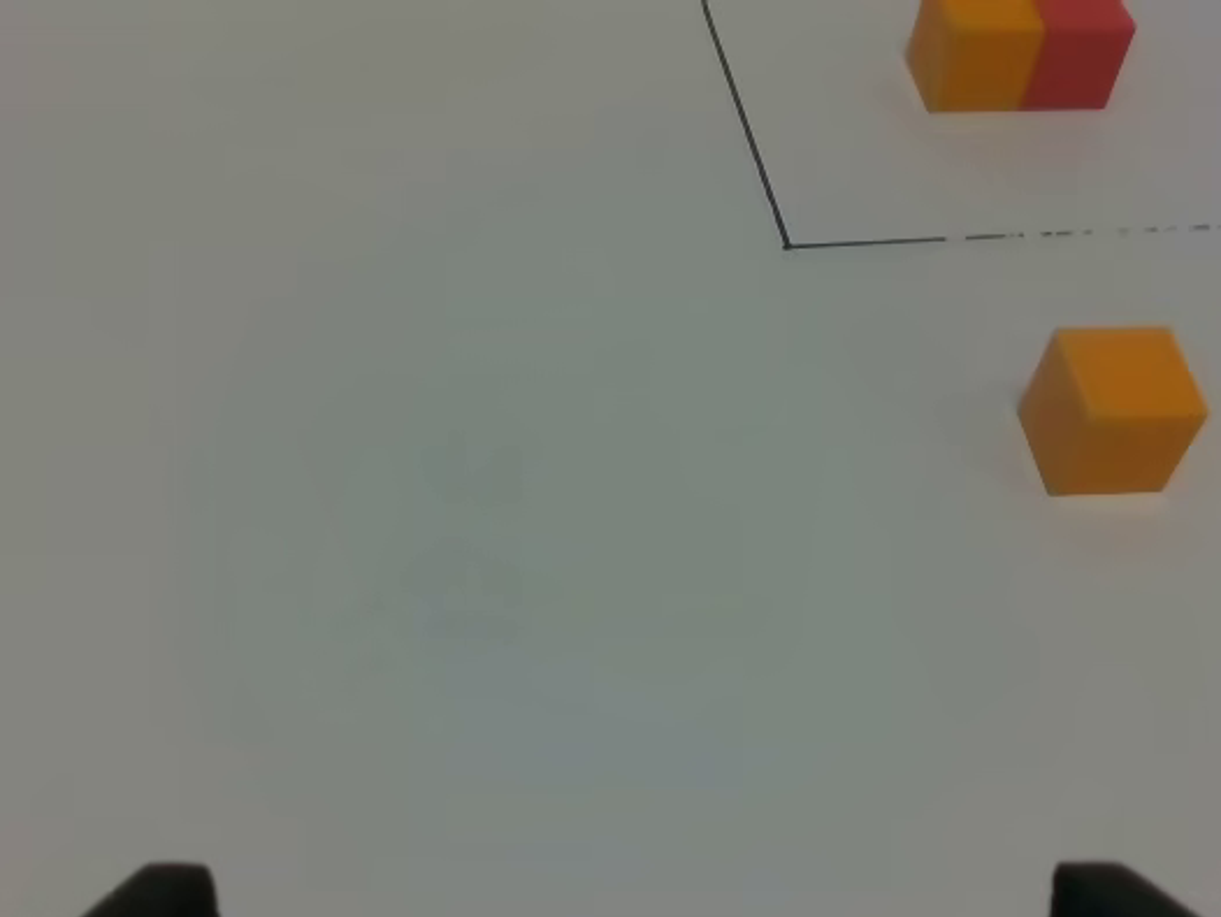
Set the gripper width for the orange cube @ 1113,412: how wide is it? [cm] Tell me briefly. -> Edge to edge, the orange cube @ 1113,412 spans 6.2 centimeters.
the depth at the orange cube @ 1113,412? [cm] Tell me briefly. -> The estimated depth of the orange cube @ 1113,412 from the camera is 45.5 centimeters.
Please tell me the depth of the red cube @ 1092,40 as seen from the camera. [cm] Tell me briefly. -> Relative to the camera, the red cube @ 1092,40 sits at a depth of 59.0 centimeters.
